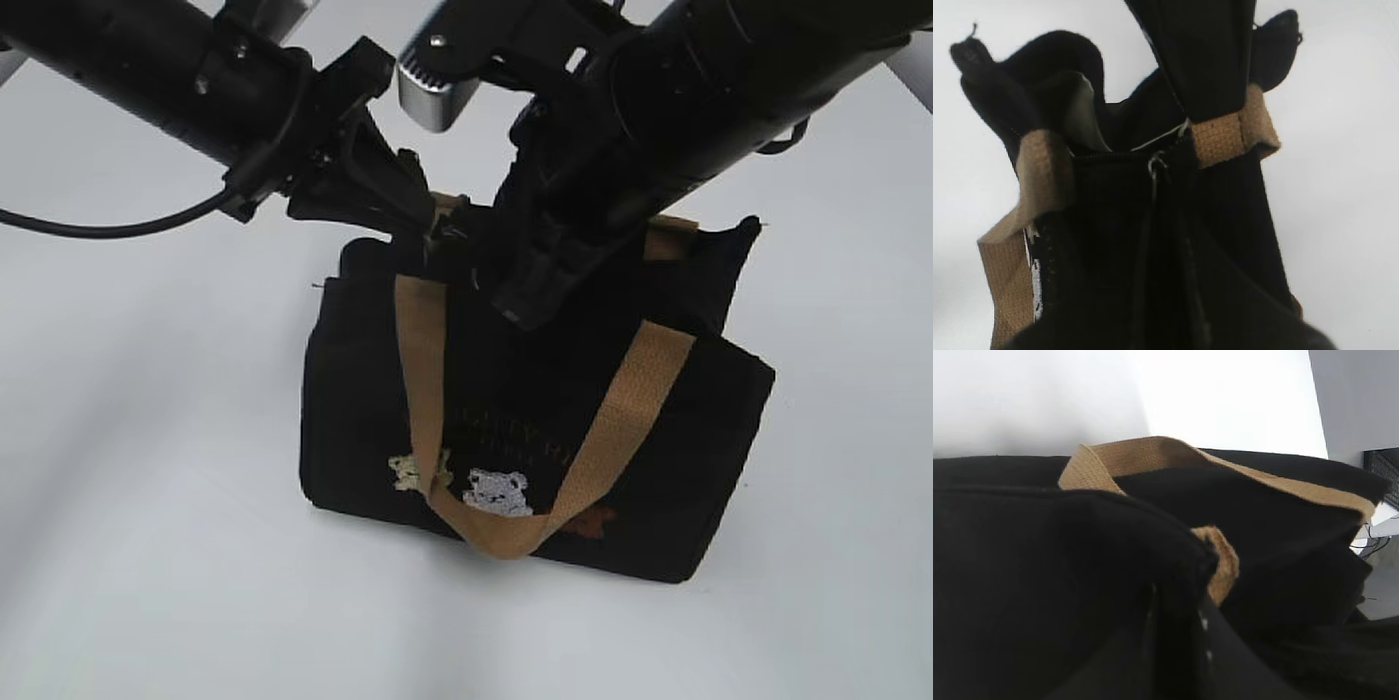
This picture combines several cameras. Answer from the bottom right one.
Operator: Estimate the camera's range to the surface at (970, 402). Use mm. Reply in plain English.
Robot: The distance from the camera to the surface at (970, 402) is 240 millimeters.
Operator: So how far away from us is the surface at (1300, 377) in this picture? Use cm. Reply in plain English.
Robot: The surface at (1300, 377) is at a depth of 50.5 centimeters.
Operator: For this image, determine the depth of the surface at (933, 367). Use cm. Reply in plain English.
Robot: The surface at (933, 367) sits 22.6 centimeters from the camera.
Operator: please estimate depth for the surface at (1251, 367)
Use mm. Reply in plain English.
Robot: From where the picture was taken, the surface at (1251, 367) is about 428 millimeters away.
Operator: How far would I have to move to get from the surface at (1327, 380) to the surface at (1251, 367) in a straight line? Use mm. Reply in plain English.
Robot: Measured point to point, the surface at (1327, 380) and the surface at (1251, 367) are 507 millimeters apart.
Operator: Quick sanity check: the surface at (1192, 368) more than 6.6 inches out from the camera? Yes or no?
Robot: yes
